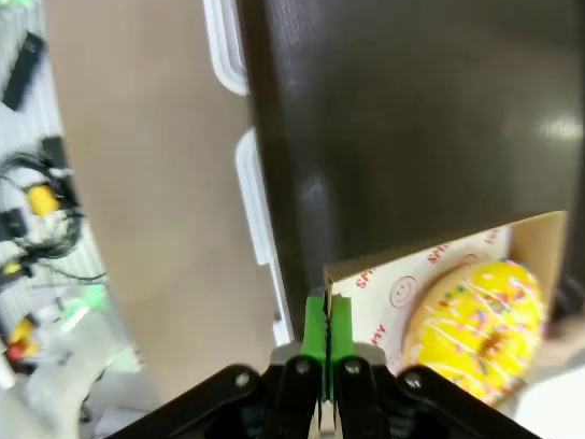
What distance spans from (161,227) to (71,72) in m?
0.255

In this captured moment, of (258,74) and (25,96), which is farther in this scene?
(25,96)

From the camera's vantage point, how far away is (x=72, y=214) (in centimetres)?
68.1

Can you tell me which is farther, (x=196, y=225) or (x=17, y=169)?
(x=17, y=169)

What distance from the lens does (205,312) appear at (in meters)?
0.580

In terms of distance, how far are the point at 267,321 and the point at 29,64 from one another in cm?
62.8

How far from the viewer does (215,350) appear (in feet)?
1.987

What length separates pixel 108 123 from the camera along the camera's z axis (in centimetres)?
47.5

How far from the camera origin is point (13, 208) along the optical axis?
679mm

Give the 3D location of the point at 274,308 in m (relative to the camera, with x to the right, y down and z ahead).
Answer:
(-0.027, 0.132, 0.570)

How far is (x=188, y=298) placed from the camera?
0.571 metres

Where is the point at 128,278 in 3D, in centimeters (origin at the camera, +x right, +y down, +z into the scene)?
(-25.3, 9.0, 56.2)

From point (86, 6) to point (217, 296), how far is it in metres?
0.453

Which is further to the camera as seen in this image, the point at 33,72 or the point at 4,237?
the point at 4,237

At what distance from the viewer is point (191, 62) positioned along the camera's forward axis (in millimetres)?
444

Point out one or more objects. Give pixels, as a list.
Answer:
- cardboard boat (388, 277)
- yellow sprinkled donut (480, 320)

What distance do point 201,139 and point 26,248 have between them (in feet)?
1.770

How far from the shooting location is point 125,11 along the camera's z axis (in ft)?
1.372
